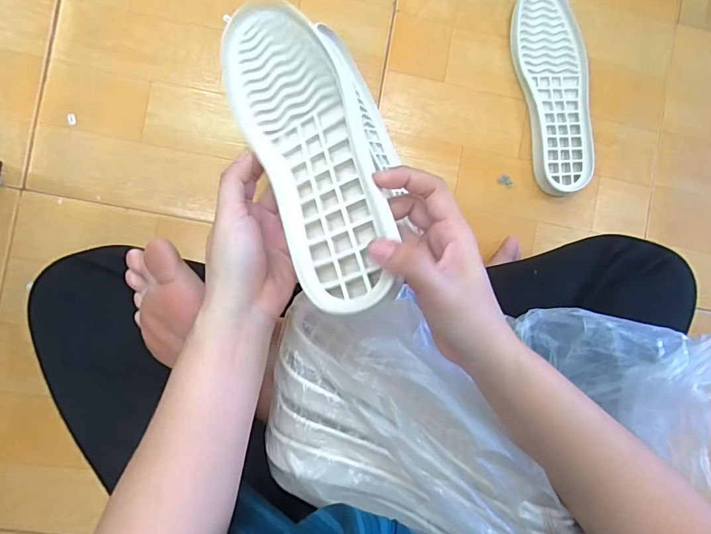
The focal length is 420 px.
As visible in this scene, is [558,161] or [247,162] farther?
[558,161]

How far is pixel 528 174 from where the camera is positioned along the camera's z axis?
1.877 ft

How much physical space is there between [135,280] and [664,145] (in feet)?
2.29

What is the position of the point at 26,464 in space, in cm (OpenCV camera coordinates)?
(-39.5, 24.0, 51.8)

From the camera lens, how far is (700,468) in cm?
33.8

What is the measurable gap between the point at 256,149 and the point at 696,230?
62.8 centimetres

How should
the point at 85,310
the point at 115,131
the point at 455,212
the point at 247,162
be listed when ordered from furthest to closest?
the point at 115,131 → the point at 85,310 → the point at 247,162 → the point at 455,212

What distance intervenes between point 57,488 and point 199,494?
38.0 cm

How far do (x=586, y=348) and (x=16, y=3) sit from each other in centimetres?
72.8

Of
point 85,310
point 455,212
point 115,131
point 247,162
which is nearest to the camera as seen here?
point 455,212

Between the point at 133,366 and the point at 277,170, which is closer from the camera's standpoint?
the point at 277,170

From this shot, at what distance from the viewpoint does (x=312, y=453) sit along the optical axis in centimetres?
33.8

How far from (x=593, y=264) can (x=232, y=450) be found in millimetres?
360

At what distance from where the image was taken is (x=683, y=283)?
394 mm

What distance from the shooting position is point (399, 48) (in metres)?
0.57

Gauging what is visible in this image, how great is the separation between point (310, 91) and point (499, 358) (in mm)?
246

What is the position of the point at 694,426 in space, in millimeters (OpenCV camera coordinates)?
(275, 129, 326)

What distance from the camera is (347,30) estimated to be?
57.5 centimetres

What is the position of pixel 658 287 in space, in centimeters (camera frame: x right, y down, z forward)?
(28.4, 1.9, 38.5)

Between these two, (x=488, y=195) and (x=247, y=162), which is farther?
(x=488, y=195)

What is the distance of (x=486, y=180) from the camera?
57.2 cm

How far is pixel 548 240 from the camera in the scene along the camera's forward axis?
56.7cm

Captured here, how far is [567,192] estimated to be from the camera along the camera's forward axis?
56.4cm
